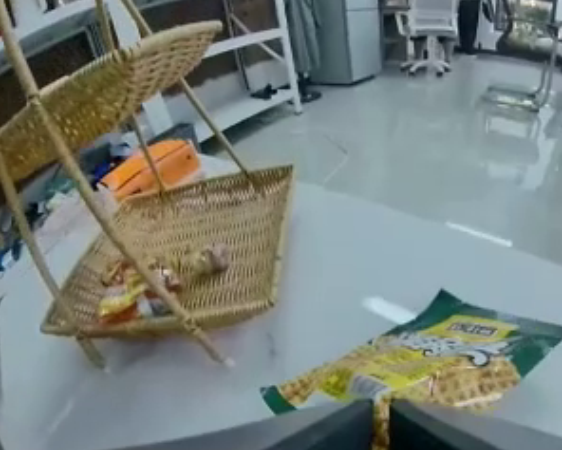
Report the depth value at the basket located at (154,223). Report lengths in cm. 41.6
Distance from camera: which is greater, the point at (369,65) or the point at (354,130)? point at (369,65)
How far back from the lens is the point at (346,325) (cm)? 22.8
The point at (380,302) — depth (cm)? 23.3
Is the distance from the camera to the point at (490,194) greater than the distance to the point at (331,135)? Write 1 for yes and 0 for no. 0
What's the depth of the point at (359,207) in this frame (cm)? 34.9
